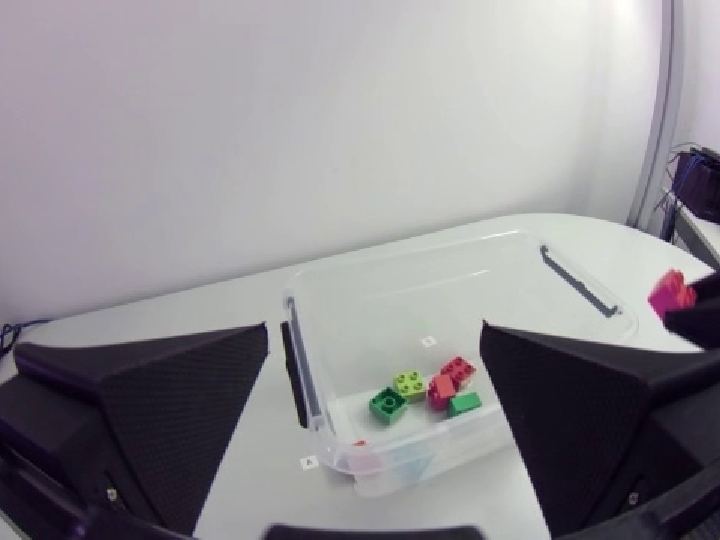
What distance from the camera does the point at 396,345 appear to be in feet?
1.220

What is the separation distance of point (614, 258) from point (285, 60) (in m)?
0.766

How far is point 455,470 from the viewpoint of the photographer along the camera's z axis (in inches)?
12.01

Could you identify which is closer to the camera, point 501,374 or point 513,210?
point 501,374

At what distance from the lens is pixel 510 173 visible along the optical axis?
2.417ft

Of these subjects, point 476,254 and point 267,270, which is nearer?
point 476,254

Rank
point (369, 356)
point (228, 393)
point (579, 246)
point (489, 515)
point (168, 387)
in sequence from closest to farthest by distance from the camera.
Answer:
1. point (168, 387)
2. point (228, 393)
3. point (489, 515)
4. point (369, 356)
5. point (579, 246)

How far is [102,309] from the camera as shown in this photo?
0.512m

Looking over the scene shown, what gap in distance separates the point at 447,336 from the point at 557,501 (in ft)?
1.105

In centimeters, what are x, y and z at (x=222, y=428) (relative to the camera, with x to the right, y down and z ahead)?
(-3.5, 4.1, 7.6)

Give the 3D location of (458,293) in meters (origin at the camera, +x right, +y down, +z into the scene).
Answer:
(0.107, 0.026, 0.362)

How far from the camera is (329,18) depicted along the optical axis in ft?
1.367

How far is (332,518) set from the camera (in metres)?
0.267

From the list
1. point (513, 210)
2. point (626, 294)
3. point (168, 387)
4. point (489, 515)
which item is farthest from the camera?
point (513, 210)

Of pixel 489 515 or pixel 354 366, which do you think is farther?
pixel 354 366

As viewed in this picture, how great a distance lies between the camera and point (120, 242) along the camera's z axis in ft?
1.570

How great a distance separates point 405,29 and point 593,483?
0.616 meters

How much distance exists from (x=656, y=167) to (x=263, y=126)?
0.956 metres

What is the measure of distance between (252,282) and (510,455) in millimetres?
486

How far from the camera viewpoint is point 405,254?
324 millimetres

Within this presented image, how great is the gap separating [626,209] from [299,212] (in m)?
1.347

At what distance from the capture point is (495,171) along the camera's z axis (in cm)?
71.7

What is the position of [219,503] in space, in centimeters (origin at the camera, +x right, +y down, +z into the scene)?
(-14.7, 24.5, 27.1)
